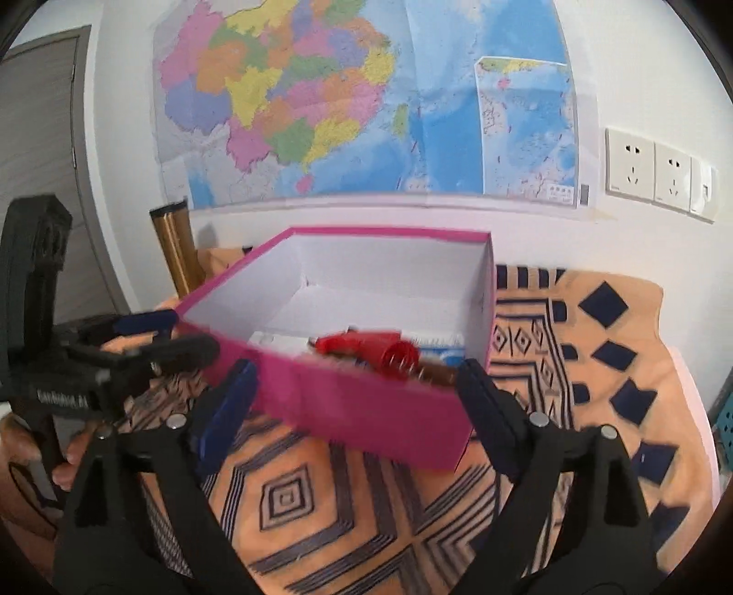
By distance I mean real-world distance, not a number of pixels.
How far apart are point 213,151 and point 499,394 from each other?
0.638 m

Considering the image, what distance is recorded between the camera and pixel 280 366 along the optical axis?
185mm

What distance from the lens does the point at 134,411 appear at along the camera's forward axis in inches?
10.03

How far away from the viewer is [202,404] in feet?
0.236

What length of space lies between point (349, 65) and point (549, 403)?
19.30 inches

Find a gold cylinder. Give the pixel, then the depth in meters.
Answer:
[177,247], 0.476 meters

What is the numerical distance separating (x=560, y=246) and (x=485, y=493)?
319mm

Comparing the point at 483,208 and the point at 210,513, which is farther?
the point at 483,208

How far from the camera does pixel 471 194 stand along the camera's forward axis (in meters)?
0.340

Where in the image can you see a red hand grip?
(376, 350)

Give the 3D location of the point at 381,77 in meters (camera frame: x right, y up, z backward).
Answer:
(0.036, 0.294, -0.309)

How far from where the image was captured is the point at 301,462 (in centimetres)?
21.1

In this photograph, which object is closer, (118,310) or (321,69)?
(321,69)

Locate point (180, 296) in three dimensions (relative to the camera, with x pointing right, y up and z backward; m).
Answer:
(-0.377, -0.013, -0.524)

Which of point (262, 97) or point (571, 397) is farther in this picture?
point (262, 97)

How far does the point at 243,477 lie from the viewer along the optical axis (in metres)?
0.196

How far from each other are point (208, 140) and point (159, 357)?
565 mm

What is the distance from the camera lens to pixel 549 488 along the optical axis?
42 millimetres

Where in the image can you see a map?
[367, 96]

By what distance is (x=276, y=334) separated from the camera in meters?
0.340
